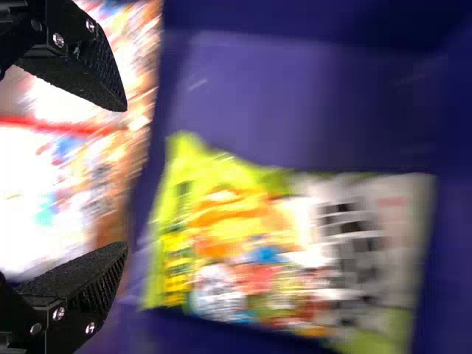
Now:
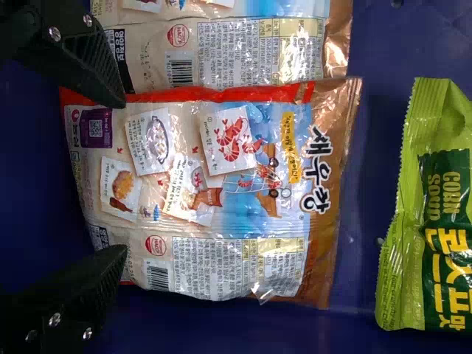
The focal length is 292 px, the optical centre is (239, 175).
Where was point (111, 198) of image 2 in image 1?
out of view
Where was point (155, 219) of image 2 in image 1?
out of view
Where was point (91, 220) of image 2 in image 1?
out of view
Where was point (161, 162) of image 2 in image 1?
out of view
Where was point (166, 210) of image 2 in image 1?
out of view
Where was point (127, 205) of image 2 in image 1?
out of view
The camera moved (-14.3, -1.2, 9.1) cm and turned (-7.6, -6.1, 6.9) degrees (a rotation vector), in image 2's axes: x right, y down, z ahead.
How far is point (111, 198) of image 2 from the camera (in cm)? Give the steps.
Match in image 1: out of view, so can't triangulate
Depth ≈ 19.7 cm
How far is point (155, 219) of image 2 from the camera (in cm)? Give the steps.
Match in image 1: out of view, so can't triangulate
Depth ≈ 19.1 cm
